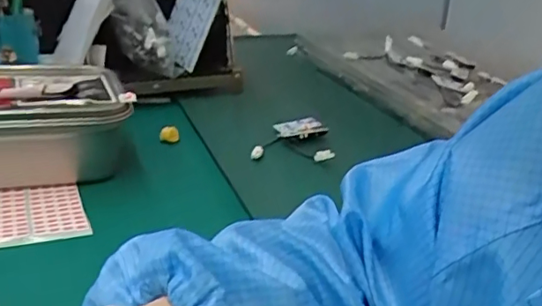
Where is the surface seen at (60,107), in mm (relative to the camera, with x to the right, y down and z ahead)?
(-215, -47, 574)

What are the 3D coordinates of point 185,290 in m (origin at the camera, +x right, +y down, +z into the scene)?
(-0.041, 0.065, 0.267)

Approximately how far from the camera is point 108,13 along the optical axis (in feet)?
2.48

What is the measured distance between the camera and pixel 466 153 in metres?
0.31

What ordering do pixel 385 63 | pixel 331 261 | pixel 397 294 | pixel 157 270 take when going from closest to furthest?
pixel 157 270
pixel 397 294
pixel 331 261
pixel 385 63

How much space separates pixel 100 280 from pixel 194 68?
56.7 centimetres

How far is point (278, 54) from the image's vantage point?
39.72 inches

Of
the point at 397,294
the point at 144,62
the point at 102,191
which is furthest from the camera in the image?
the point at 144,62

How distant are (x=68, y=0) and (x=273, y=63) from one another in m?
0.36

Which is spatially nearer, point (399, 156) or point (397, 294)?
point (397, 294)

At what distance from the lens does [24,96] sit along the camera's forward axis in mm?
581

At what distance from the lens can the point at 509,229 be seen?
27.6 centimetres

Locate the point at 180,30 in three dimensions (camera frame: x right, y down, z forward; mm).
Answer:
(-147, -198, 908)

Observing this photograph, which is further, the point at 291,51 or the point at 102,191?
the point at 291,51

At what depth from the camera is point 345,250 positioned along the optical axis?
0.38 metres

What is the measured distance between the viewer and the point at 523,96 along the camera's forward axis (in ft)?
1.00

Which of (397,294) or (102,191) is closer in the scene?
(397,294)

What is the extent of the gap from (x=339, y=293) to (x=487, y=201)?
12.2cm

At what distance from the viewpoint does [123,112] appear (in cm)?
58.5

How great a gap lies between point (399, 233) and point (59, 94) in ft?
1.30

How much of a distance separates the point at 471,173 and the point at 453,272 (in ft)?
0.18

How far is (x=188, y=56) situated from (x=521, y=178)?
64.8 cm

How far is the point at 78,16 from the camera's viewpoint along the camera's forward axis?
2.852ft
